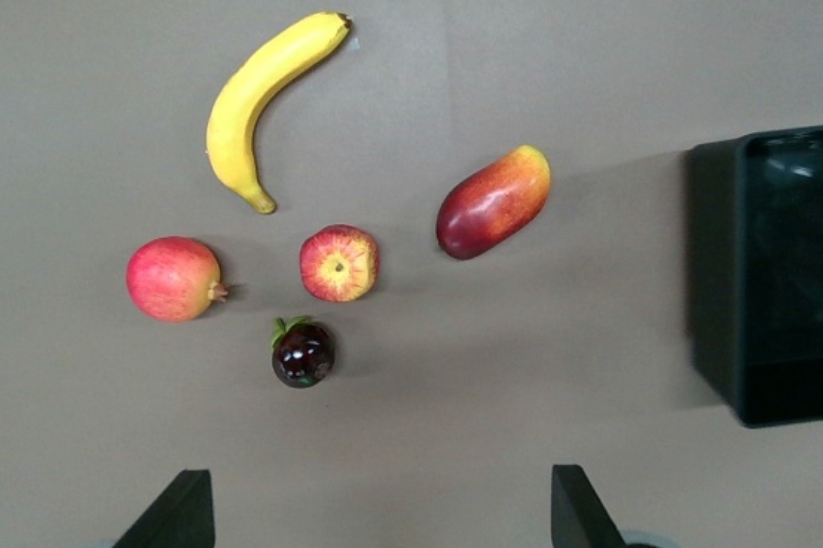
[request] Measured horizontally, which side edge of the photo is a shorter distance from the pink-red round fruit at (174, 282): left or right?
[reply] Left.
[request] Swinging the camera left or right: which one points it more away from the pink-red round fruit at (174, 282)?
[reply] Right.
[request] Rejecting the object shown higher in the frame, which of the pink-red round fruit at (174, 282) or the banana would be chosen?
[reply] The pink-red round fruit.
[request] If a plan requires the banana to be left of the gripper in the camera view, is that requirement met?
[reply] Yes.
